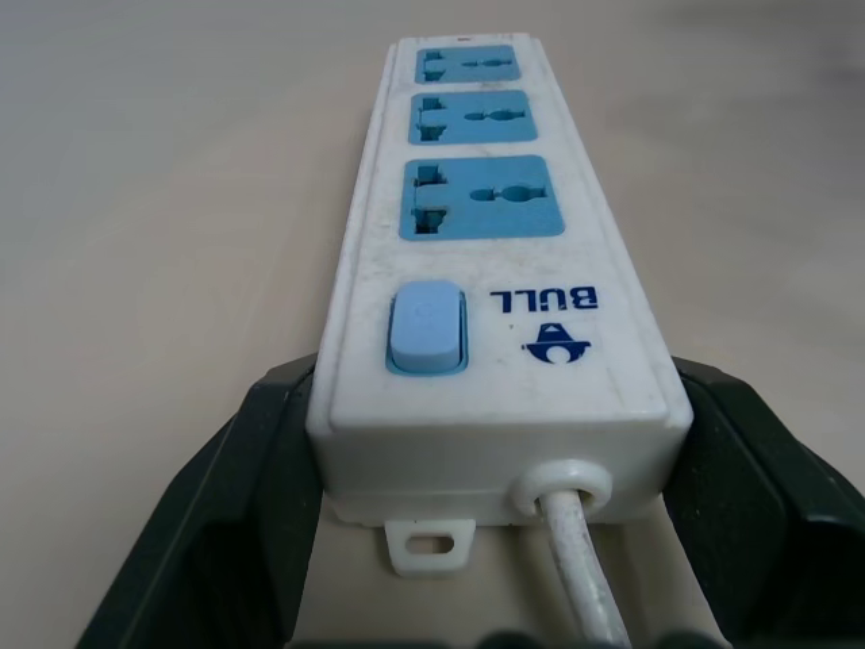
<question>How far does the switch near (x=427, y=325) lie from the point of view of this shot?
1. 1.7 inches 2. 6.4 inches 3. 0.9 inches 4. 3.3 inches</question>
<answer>4</answer>
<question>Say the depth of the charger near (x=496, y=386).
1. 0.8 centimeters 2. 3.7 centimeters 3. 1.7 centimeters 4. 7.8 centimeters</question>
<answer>4</answer>
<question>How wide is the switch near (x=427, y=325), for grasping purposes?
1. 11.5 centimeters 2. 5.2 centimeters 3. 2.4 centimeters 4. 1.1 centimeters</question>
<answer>4</answer>
